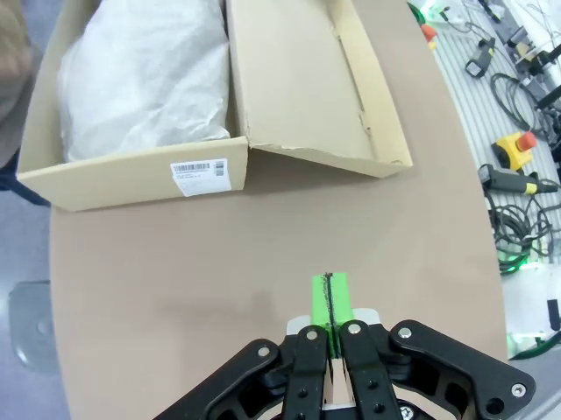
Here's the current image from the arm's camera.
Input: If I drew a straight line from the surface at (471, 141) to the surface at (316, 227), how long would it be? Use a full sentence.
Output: Between the surface at (471, 141) and the surface at (316, 227), the distance is 498 mm.
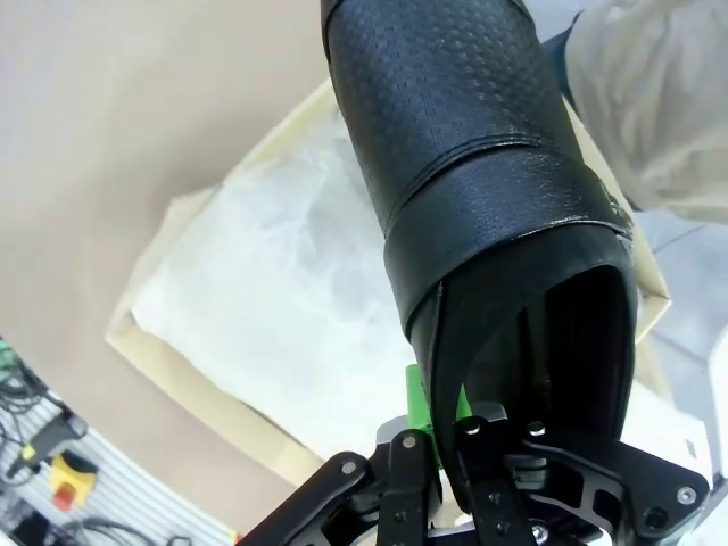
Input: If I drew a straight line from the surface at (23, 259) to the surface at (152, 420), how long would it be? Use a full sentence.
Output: Between the surface at (23, 259) and the surface at (152, 420), the distance is 240 mm.
